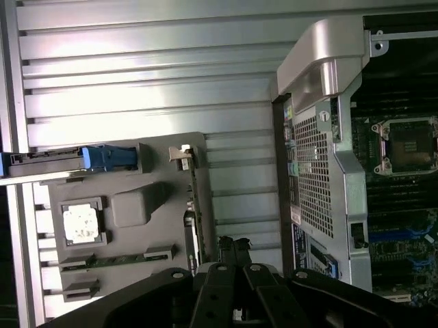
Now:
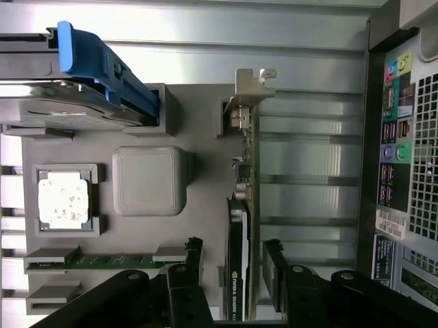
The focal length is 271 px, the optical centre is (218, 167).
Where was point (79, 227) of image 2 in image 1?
[93, 240]
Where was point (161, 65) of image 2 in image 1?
[136, 125]
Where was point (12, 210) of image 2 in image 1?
[45, 234]
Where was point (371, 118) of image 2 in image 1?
[279, 146]
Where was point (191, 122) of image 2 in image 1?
[160, 161]
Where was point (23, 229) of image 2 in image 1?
[54, 246]
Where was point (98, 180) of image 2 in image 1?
[102, 207]
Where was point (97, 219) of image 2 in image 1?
[104, 233]
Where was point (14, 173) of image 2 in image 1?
[43, 208]
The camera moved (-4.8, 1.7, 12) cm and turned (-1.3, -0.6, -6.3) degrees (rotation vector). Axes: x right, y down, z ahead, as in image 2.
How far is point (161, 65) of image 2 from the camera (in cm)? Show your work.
Match in image 1: (136, 125)
Lens distortion: small
Without the rotation = (136, 125) rotated by (1.3, 0.6, 6.3) degrees = (144, 110)
Parallax in y = 110 - 65 = 45 px
Pixels from centre = 110 - 167 = -57 px
Depth = (focal length × move down - pixels from centre × move ahead) / parallax = (271 × 1.7 - (-57) × 12) / 45 = (460.7 - (-684)) / 45 = 1144.7 / 45 = 25.4 cm
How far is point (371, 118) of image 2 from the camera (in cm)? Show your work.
Match in image 1: (279, 146)
Lens distortion: small
Without the rotation = (279, 146) rotated by (1.3, 0.6, 6.3) degrees = (284, 147)
Parallax in x = 284 - 371 = -87 px
Pixels from centre = 284 - 218 = 66 px
Depth = (focal length × move right - pixels from centre × move ahead) / parallax = (271 × (-4.8) - 66 × 12) / (-87) = (-1300.8 - 792) / (-87) = -2092.8 / (-87) = 24.1 cm
